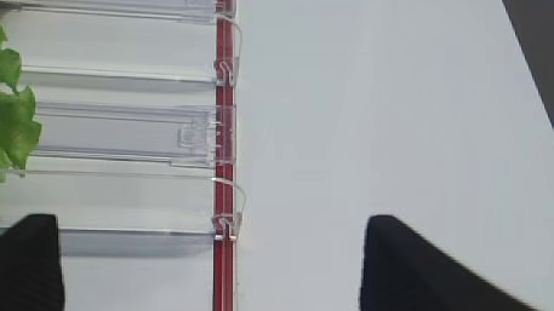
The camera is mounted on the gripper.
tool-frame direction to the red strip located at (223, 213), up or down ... down
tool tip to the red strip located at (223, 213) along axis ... 16.9 centimetres
